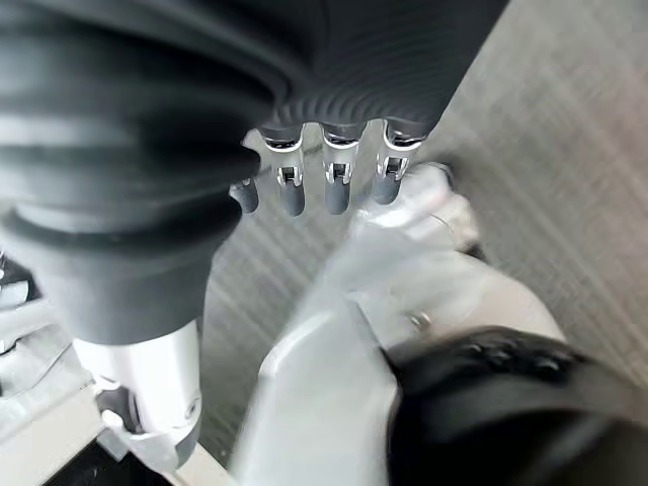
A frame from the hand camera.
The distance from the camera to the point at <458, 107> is 56 centimetres.
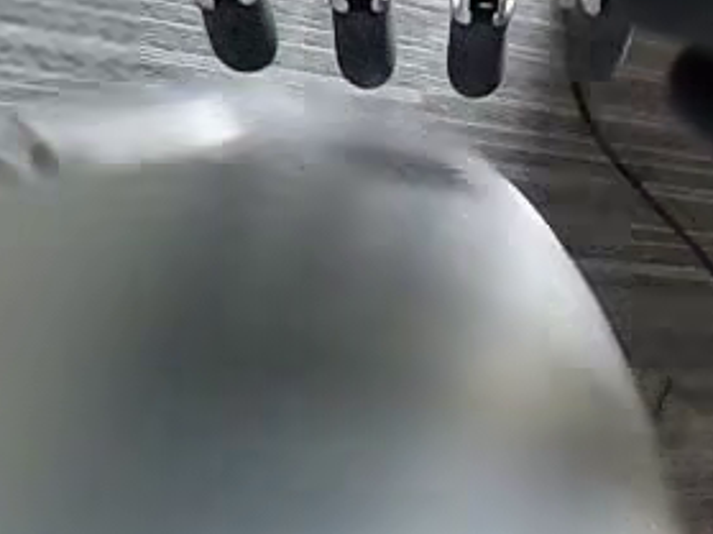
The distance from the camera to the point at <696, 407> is 73 centimetres.
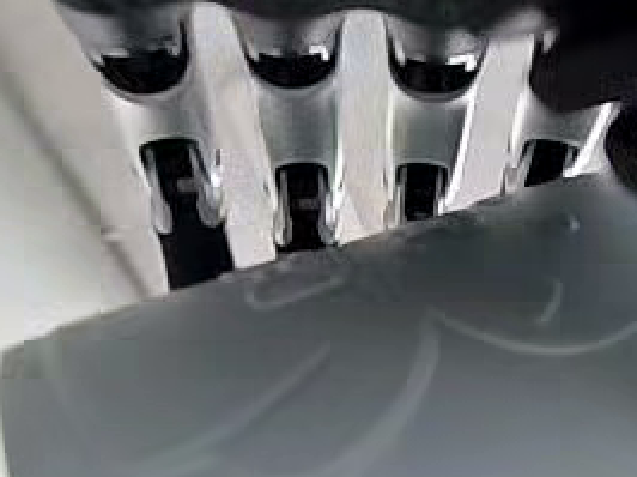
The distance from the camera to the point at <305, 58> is 13 centimetres.
